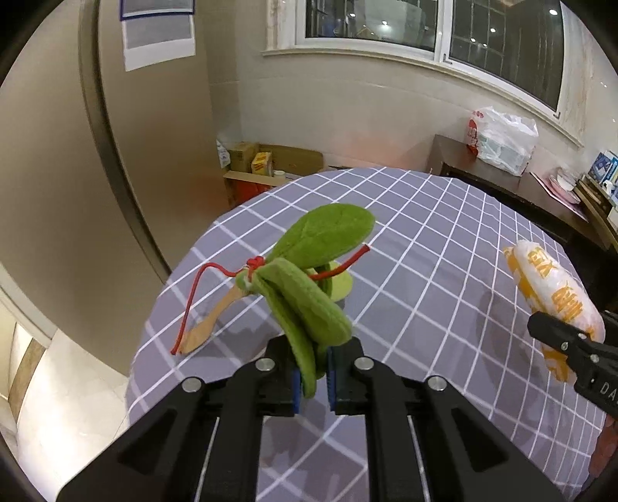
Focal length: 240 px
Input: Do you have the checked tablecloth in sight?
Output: yes
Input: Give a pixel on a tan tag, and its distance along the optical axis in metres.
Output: [211, 322], 0.155 meters
